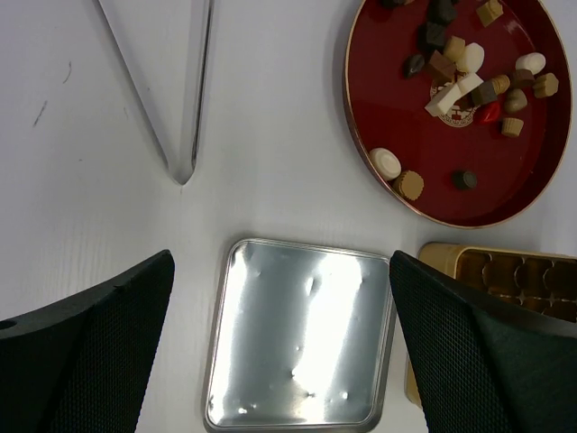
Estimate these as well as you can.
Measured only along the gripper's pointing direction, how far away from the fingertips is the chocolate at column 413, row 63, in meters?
0.284

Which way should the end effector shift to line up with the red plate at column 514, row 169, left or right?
right

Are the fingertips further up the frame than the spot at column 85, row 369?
yes

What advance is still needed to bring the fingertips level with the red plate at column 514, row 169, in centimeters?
23.5

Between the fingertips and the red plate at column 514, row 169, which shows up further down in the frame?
the fingertips

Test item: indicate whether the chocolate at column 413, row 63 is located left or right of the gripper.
right

